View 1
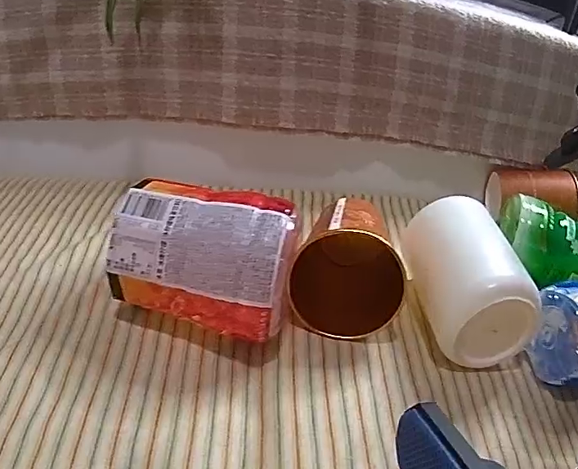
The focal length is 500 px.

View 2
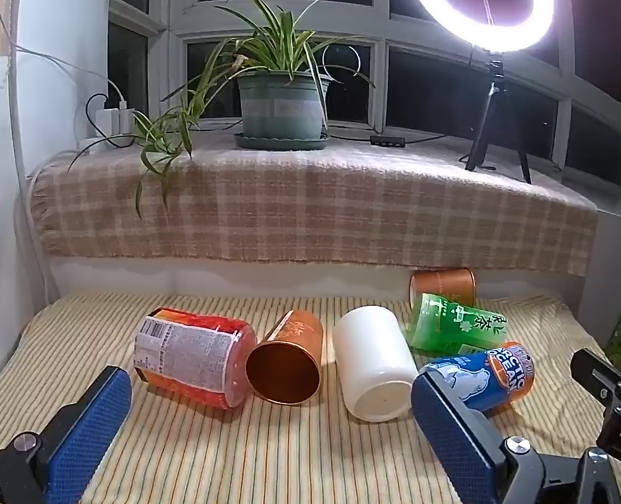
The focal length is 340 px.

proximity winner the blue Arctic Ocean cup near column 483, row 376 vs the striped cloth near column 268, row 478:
The striped cloth.
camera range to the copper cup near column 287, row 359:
0.343 m.
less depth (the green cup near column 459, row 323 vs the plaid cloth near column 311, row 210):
The green cup.
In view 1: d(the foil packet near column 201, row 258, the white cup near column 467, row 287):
0.152 m.
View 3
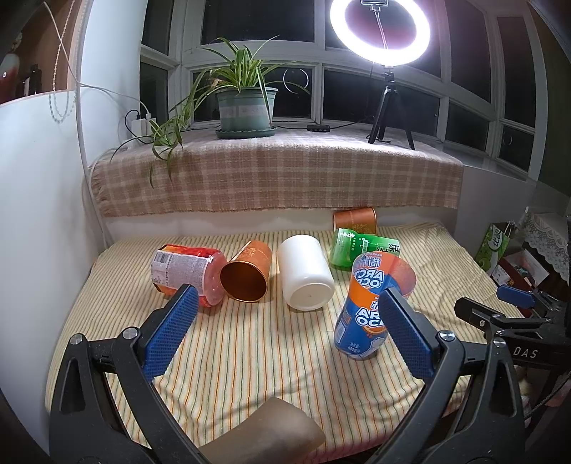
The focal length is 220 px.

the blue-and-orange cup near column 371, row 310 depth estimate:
0.183 m.
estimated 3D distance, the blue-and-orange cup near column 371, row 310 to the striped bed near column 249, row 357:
0.157 m.
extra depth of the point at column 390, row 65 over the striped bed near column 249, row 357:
0.156 m.
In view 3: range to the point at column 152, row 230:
0.447 m.
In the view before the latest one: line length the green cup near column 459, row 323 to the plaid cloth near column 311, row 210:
0.224 m.
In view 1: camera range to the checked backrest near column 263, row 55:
0.394 m.
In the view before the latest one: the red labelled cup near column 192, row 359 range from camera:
0.257 m.
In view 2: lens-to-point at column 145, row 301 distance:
0.439 m.
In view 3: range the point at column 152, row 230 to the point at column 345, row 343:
0.461 m.
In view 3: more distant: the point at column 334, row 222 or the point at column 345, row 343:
The point at column 334, row 222.
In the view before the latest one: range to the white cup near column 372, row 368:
0.270 m.
